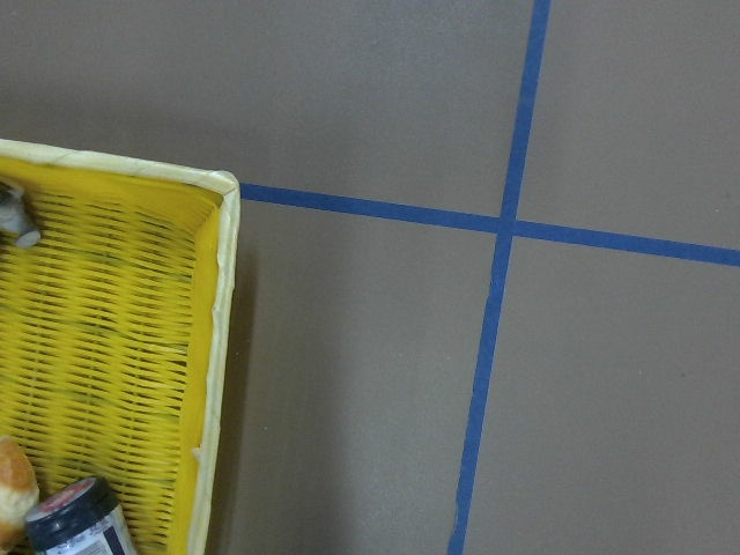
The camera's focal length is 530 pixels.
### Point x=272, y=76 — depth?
About 33.6 cm from the camera.

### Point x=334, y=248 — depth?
About 34.0 cm from the camera.

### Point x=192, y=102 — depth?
About 33.8 cm from the camera.

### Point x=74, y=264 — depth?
About 33.7 cm from the camera.

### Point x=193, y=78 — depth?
About 33.7 cm from the camera.

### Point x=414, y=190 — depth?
About 33.7 cm from the camera.

